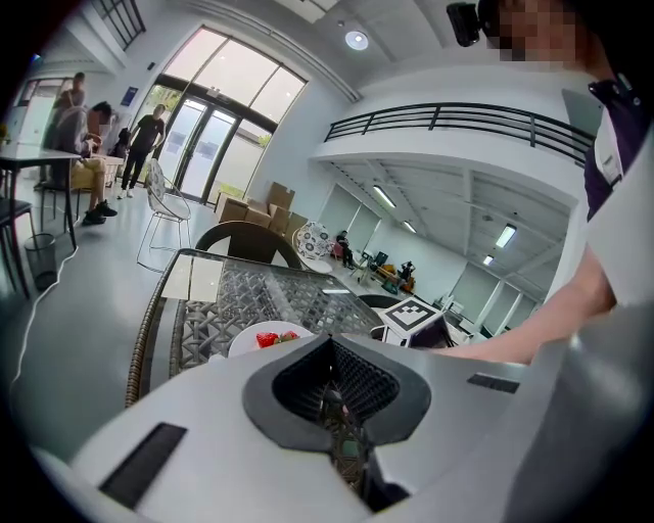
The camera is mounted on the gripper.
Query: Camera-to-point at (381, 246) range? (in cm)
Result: 615
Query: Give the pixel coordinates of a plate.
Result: (243, 340)
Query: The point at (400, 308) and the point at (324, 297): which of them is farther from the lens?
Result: point at (324, 297)
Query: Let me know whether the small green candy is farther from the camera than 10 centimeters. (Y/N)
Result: small green candy not visible
